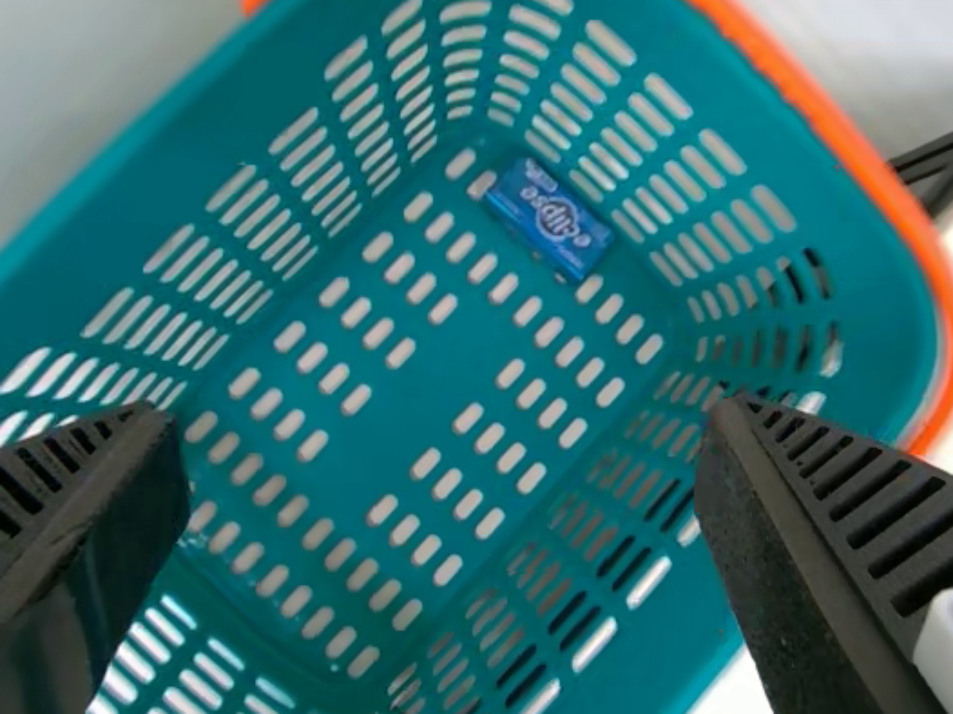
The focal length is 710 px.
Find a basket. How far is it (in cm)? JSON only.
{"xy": [441, 586], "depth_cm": 42.7}
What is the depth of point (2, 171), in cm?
29.7
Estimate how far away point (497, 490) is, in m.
0.435
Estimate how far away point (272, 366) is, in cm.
42.0
